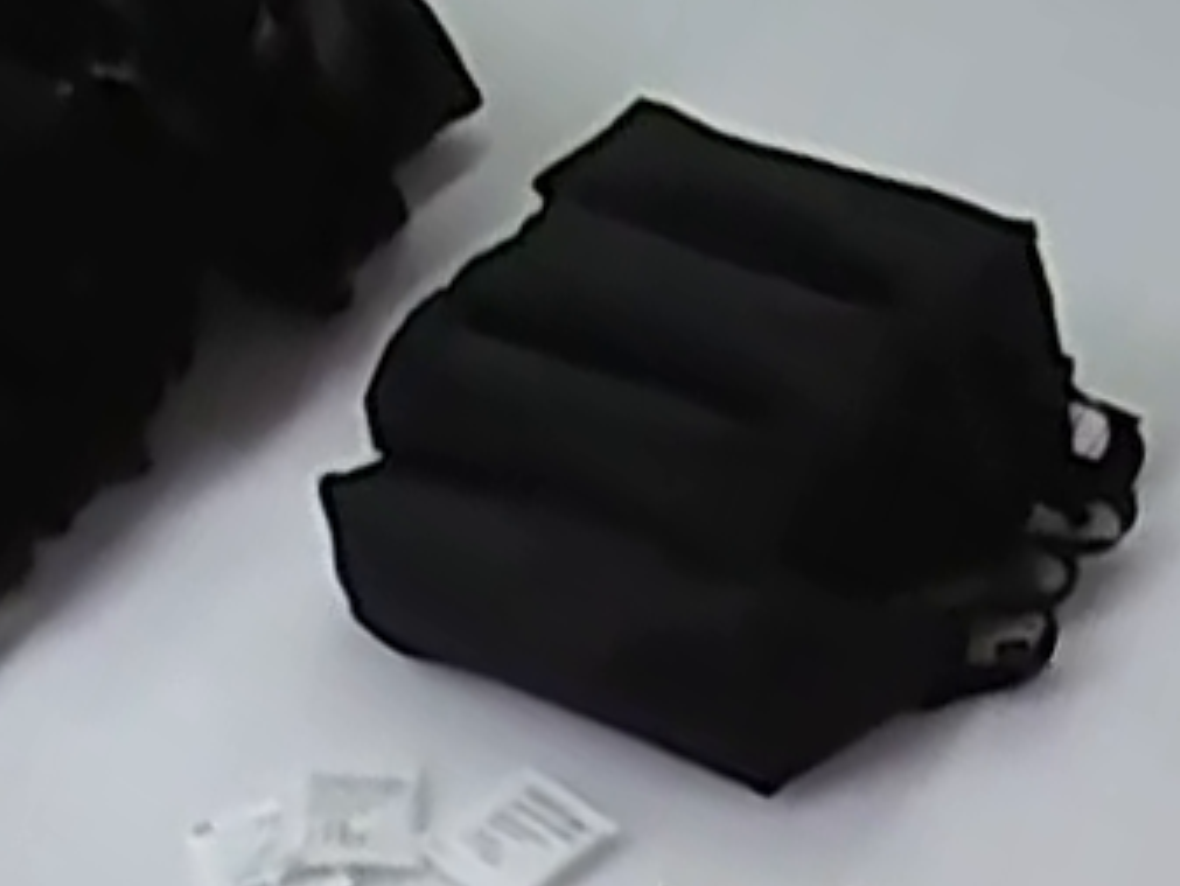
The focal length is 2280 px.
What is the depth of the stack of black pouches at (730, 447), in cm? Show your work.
Opposite edges: (399, 323), (1076, 581)
Physical span ~ 21.2 cm
Span in the image = sqrt((1076 - 399)**2 + (581 - 323)**2) = 724 px
Distance = focal length * physical span / span in the image = 2280 * 21.2 / 724 = 66.8 cm
